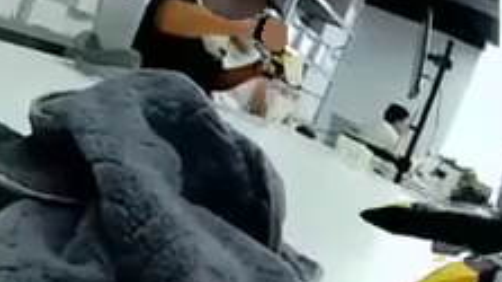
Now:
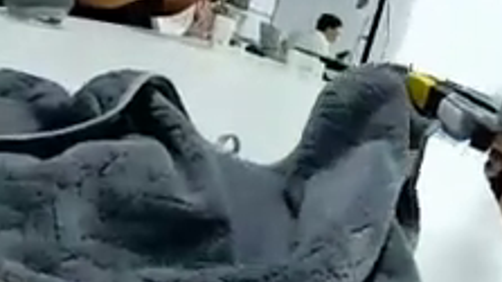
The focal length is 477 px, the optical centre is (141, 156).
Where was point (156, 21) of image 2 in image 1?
[214, 94]
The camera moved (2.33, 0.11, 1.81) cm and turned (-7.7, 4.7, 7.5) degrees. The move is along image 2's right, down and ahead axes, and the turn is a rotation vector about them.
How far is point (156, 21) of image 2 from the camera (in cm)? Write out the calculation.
Match in image 1: (214, 94)
Lens distortion: small
Corrected for the turn = (214, 94) rotated by (7.7, -4.7, -7.5) degrees = (163, 22)
Parallax in x = 163 - 156 = 7 px, too small to triangulate
Depth by eye ~ 147.6 cm
